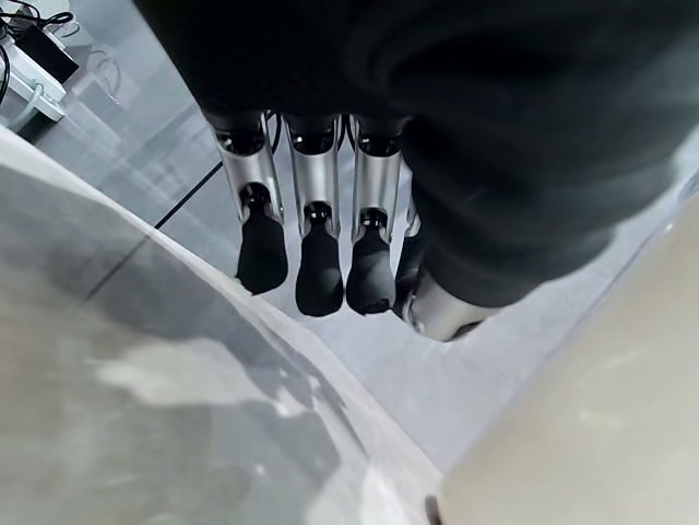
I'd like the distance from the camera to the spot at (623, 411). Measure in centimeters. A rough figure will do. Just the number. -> 17
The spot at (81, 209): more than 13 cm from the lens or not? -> No
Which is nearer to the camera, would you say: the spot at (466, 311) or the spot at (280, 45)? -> spot at (280, 45)
